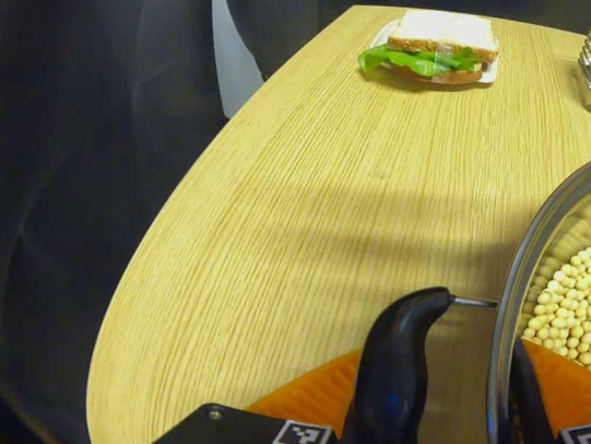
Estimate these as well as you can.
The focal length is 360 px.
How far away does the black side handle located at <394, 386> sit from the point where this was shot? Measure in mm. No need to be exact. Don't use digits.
one hundred two millimetres
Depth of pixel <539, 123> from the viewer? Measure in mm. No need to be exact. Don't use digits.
two hundred thirty-one millimetres
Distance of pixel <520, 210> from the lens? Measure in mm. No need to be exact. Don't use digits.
one hundred ninety millimetres
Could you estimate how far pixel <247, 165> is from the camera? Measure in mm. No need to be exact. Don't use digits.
two hundred seventy-six millimetres
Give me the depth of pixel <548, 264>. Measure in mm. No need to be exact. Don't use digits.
one hundred forty-six millimetres
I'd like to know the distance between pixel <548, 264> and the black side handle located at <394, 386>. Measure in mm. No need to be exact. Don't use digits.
one hundred seventeen millimetres
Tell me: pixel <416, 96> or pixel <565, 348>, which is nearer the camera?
pixel <565, 348>
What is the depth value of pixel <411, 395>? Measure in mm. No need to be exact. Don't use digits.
ninety-nine millimetres
